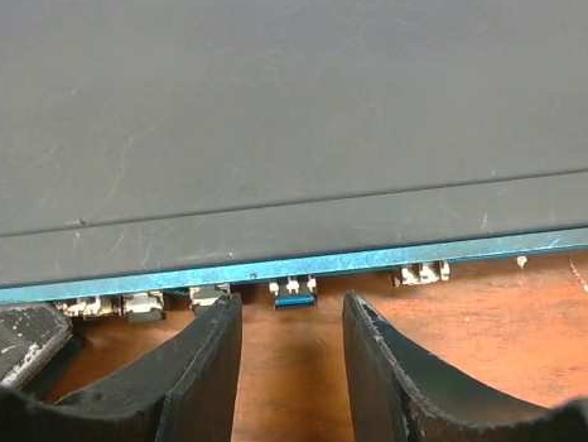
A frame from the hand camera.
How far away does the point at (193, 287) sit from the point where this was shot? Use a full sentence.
The point at (193, 287) lies at roughly 0.159 meters from the camera.
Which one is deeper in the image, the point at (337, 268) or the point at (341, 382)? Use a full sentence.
Of the point at (341, 382) and the point at (337, 268), the one farther from the camera is the point at (341, 382).
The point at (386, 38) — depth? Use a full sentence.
Along the camera's viewing axis, the point at (386, 38) is 0.151 meters out.
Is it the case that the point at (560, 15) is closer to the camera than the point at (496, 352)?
yes
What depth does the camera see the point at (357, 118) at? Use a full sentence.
The distance from the camera to the point at (357, 118) is 0.147 meters.
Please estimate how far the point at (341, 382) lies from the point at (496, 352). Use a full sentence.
The actual distance between the point at (341, 382) and the point at (496, 352) is close to 0.056 meters.
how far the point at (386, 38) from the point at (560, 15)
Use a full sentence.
Measured point to point, the point at (386, 38) and the point at (560, 15) are 0.051 meters apart.
